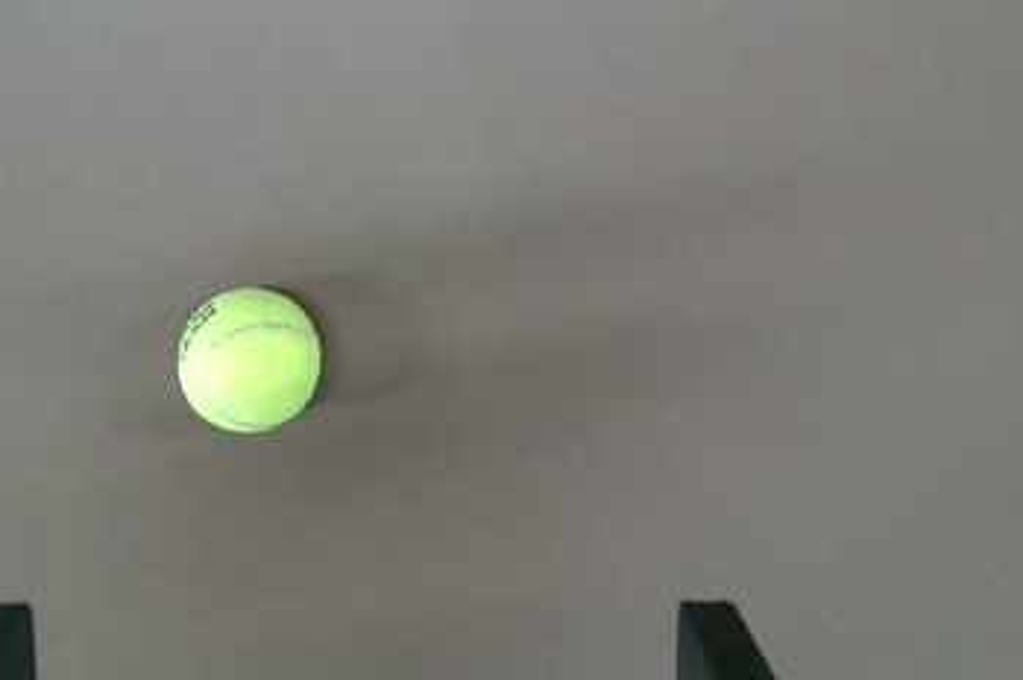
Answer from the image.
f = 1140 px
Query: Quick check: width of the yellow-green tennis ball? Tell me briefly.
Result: 2.5 inches wide.
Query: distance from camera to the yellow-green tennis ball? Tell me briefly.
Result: Close to 19.6 inches.
